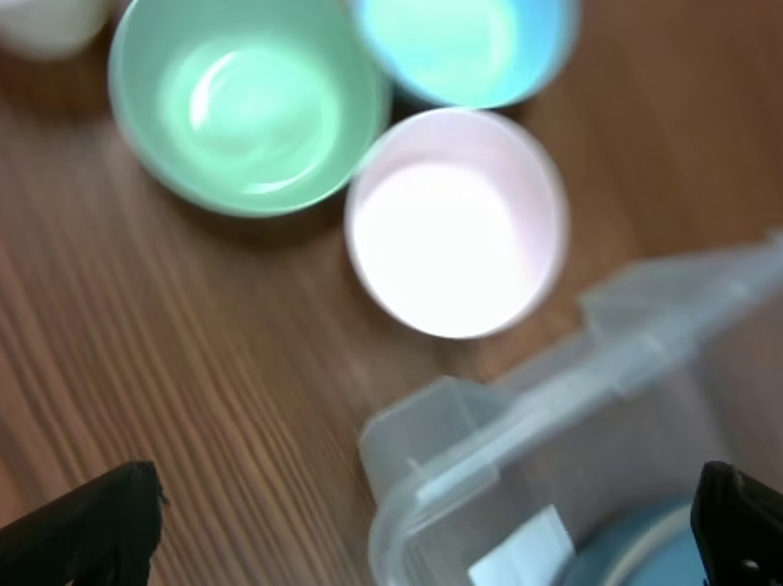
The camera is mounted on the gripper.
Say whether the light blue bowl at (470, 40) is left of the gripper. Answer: No.
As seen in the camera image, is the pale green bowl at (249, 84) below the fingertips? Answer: No.
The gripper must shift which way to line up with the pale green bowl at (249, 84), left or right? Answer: Left for the pale green bowl at (249, 84).
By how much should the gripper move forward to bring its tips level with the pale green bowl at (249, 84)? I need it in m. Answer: Estimated 0.249 meters.
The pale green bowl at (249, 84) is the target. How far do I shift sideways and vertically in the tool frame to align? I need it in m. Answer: You'd move 0.100 meters left and 0.041 meters up.
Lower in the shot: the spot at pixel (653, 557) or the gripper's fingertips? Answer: The spot at pixel (653, 557) is lower in the shot.
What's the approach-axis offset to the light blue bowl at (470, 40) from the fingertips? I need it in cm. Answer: 30.2 centimeters more.
